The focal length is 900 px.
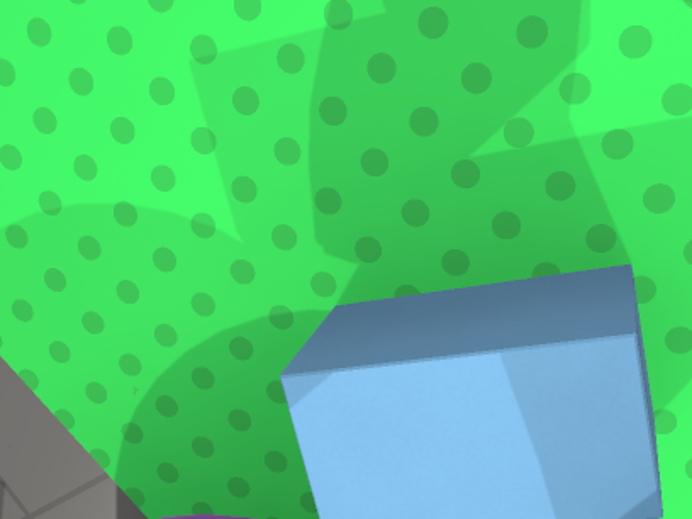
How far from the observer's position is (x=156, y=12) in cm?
16.4

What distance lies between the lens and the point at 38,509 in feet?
0.684

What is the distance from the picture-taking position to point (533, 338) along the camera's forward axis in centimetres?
13.2

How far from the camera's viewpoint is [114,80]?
0.170m

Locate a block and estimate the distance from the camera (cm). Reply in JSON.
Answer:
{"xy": [479, 407], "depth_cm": 13.4}

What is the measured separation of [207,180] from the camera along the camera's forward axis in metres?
0.171

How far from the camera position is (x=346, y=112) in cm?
16.0

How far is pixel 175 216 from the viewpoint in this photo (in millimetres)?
175

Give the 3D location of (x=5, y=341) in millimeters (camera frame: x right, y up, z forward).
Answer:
(-73, -18, 195)

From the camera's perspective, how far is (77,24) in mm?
169

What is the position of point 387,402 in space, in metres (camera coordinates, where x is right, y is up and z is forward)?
(0.006, -0.022, 0.138)
